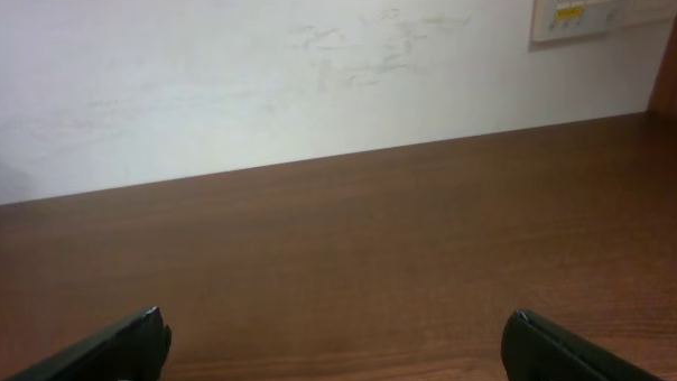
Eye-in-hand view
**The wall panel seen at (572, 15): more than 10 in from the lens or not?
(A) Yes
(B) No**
A

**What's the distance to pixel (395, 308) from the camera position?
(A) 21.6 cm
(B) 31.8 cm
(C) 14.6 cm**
B

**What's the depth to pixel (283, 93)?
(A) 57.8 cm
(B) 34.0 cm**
A

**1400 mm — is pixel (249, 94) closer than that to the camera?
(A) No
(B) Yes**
B

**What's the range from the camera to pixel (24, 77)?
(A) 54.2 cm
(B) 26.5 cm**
A

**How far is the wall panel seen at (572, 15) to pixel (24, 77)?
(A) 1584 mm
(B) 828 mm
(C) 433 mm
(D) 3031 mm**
B

